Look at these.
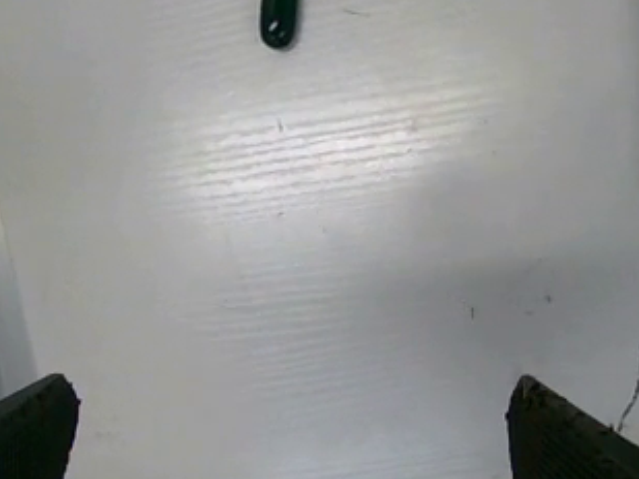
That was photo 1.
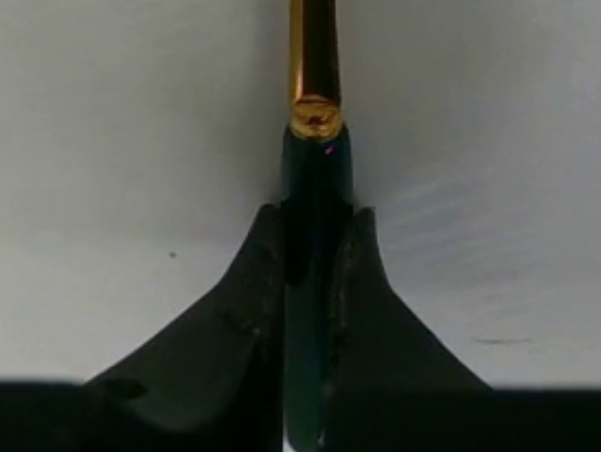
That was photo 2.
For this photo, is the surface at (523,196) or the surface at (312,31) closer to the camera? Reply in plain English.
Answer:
When the surface at (523,196) and the surface at (312,31) are compared by distance to the camera, the closer is the surface at (312,31).
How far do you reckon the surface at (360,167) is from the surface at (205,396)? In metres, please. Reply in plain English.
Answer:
The surface at (205,396) lies at a distance from the surface at (360,167) of about 0.073 metres.
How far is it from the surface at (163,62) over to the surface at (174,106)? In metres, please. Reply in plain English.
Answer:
The surface at (163,62) and the surface at (174,106) sit about 0.008 metres from each other.
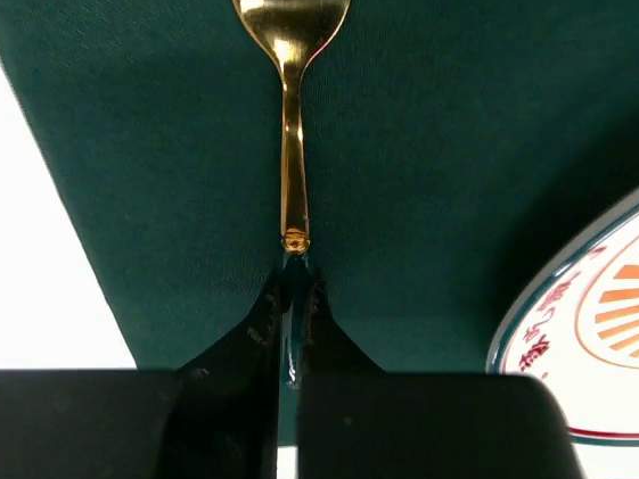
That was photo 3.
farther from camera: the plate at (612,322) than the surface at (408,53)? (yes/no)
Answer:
Yes.
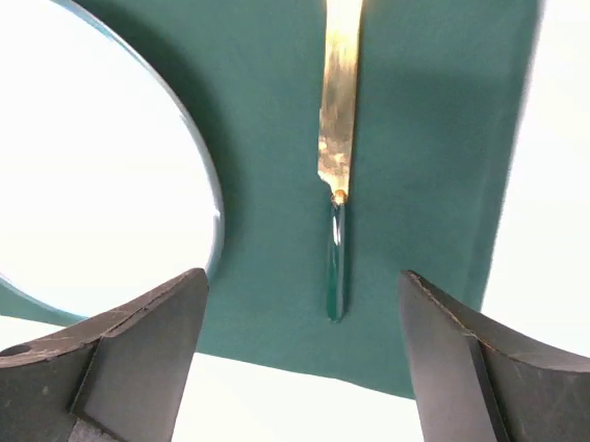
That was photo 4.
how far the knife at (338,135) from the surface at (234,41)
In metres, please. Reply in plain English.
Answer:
Straight-line distance, the knife at (338,135) to the surface at (234,41): 0.066 metres.
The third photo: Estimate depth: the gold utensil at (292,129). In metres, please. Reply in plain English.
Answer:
The z-distance from the camera to the gold utensil at (292,129) is 0.102 metres.
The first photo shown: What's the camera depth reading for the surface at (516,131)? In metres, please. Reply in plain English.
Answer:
Seen from the camera, the surface at (516,131) lies at a depth of 0.337 metres.
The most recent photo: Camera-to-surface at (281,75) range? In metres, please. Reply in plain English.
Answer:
Along the camera's viewing axis, the surface at (281,75) is 0.195 metres out.
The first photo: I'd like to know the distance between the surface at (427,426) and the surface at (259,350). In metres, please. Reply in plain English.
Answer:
The straight-line distance between the surface at (427,426) and the surface at (259,350) is 0.081 metres.
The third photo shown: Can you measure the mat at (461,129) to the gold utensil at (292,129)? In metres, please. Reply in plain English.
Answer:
Measured point to point, the mat at (461,129) and the gold utensil at (292,129) are 0.040 metres apart.
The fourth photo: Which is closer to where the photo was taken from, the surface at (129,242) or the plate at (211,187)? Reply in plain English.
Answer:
Of the surface at (129,242) and the plate at (211,187), the camera is closer to the plate at (211,187).
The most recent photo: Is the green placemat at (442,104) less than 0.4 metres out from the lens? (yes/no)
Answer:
Yes.
